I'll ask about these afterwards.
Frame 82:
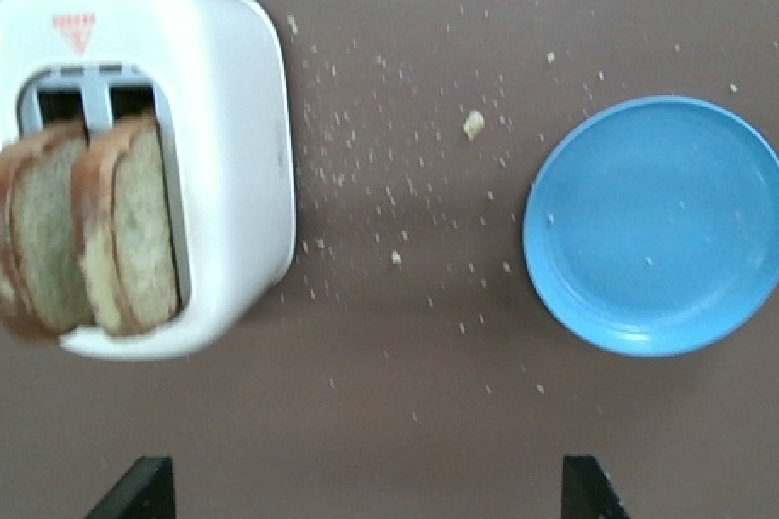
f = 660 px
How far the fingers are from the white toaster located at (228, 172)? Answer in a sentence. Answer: The gap between the jaw tips and the white toaster located at (228, 172) is about 24.9 cm.
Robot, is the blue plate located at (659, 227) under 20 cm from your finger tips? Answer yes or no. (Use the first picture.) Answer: No.
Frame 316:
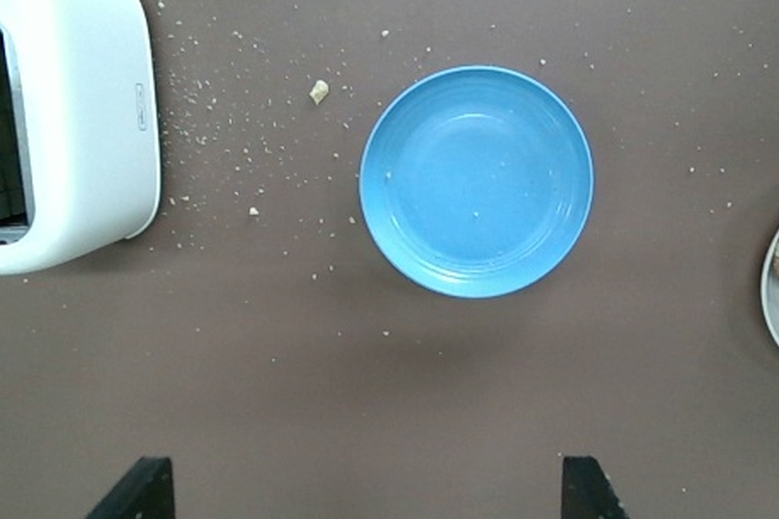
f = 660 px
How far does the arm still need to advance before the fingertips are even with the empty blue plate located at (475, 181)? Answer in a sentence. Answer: Along the tool axis, the empty blue plate located at (475, 181) sits beyond the tool tip by 42.0 cm.
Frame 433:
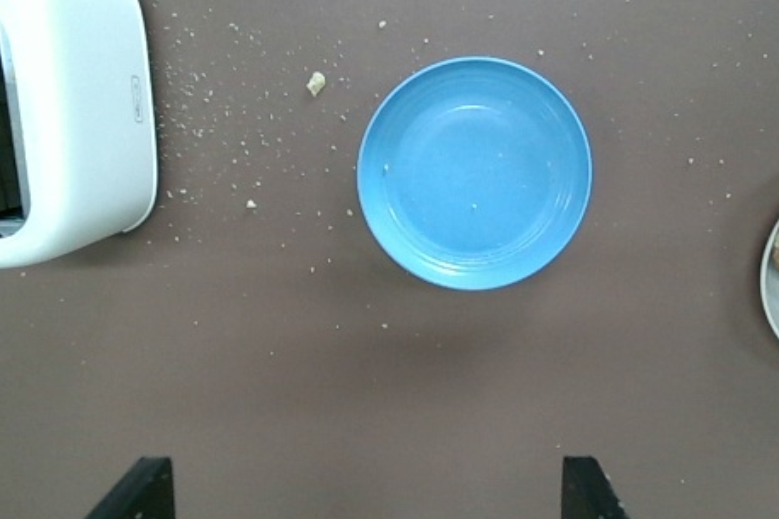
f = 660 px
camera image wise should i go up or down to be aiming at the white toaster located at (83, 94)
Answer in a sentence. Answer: Judging by the wrist camera, the tool tip reaches alignment with the white toaster located at (83, 94) by moving up.
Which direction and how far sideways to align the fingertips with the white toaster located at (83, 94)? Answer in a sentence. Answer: The left-right offset of the white toaster located at (83, 94) with respect to the end effector is 21.6 cm to the left.
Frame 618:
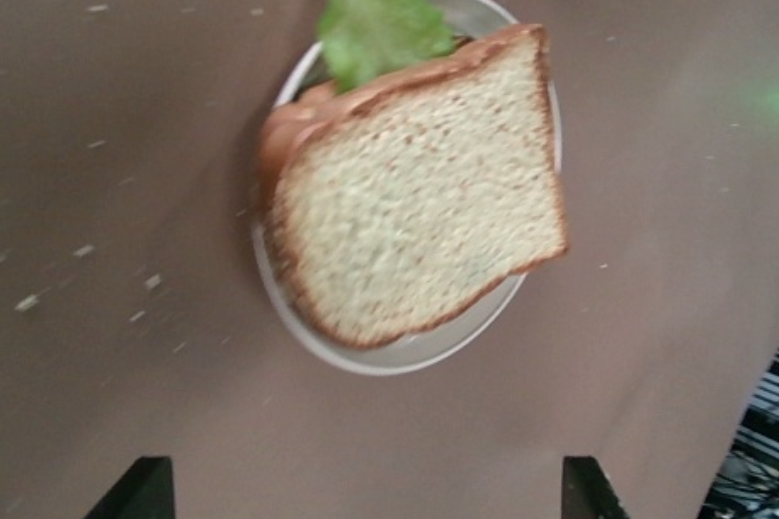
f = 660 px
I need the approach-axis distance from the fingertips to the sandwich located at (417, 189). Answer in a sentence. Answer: The along-axis distance from the fingertips to the sandwich located at (417, 189) works out to 13.2 cm.
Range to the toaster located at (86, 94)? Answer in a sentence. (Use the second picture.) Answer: The camera is separated from the toaster located at (86, 94) by 45.0 cm.
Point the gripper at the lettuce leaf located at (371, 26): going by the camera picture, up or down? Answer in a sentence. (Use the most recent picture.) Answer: Aiming the end effector at the lettuce leaf located at (371, 26) requires, in the camera image, a move up.
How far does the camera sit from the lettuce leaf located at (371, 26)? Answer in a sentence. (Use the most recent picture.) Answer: The distance between the lens and the lettuce leaf located at (371, 26) is 29.5 cm.
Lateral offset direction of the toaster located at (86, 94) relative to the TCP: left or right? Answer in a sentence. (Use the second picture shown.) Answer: To reach the toaster located at (86, 94), the hand has to go left.
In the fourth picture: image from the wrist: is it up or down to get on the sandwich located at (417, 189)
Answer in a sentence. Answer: For the fingers to point right at the sandwich located at (417, 189), the wrist-cam view says move up.
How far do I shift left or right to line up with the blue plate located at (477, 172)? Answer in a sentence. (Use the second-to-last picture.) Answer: The lateral shift required before the jaws line up with the blue plate located at (477, 172) is 6.6 cm to the right.
